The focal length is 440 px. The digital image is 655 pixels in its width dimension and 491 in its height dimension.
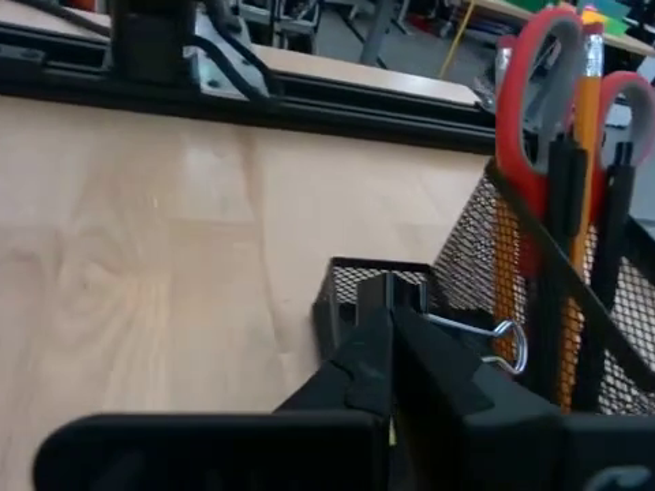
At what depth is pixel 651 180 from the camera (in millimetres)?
2964

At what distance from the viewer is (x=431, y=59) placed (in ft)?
11.61

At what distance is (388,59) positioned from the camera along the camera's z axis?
3.26 metres

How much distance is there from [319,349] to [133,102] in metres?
0.23

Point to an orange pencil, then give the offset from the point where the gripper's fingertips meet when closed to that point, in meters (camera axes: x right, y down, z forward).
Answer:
(588, 82), offset (0.079, -0.078, 0.046)

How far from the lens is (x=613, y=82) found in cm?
16.0

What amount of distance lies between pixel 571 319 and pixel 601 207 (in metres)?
0.05

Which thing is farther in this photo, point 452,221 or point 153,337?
point 452,221

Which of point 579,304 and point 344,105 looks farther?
point 344,105

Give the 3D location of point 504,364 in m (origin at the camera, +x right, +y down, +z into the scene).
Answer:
(0.060, 0.041, 0.147)

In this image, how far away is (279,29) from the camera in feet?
5.92

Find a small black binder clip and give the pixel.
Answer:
[476,338]

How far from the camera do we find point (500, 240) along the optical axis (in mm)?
168

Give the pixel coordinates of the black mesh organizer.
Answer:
(588, 328)

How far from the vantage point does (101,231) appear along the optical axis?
0.750ft

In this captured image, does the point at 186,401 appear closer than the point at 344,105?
Yes

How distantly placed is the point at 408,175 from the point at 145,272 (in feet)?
0.72

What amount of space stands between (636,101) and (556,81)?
0.04 m

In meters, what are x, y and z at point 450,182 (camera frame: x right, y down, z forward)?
(0.104, -0.053, 0.367)

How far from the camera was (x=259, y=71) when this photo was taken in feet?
1.16
